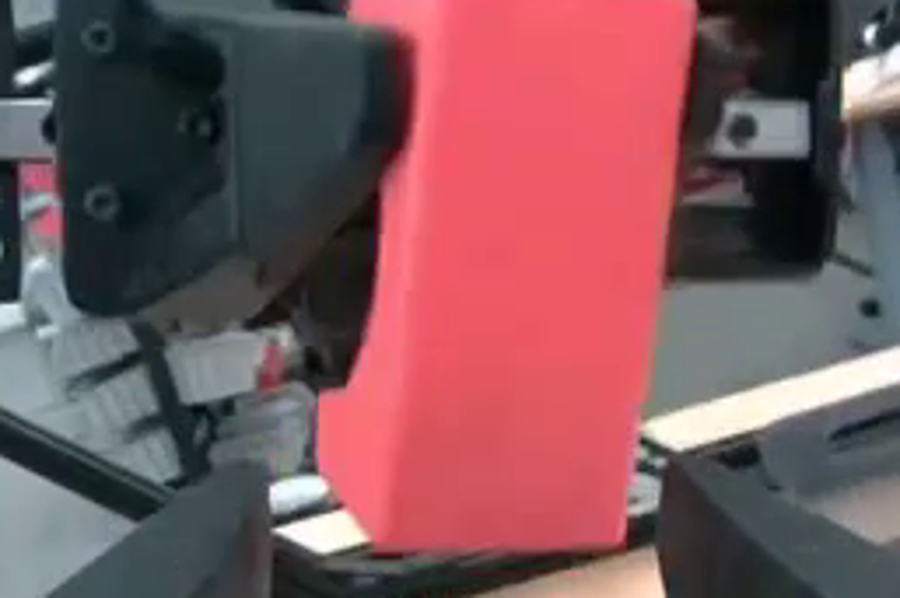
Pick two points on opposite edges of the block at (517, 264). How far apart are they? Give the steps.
Physical size ≈ 3.0 cm
Edges: (380, 254), (663, 276)
Apparent size = √((663 − 380)² + (276 − 254)²) = 284 px
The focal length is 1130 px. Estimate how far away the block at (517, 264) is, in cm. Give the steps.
Depth = focal length × physical size / apparent size = 1130 × 3.0 / 284 = 11.9 cm
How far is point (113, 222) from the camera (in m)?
0.16
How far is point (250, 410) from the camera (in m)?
2.80
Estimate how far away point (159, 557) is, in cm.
8.1
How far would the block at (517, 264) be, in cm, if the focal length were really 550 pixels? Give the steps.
Depth = focal length × physical size / apparent size = 550 × 3.0 / 284 = 5.8 cm
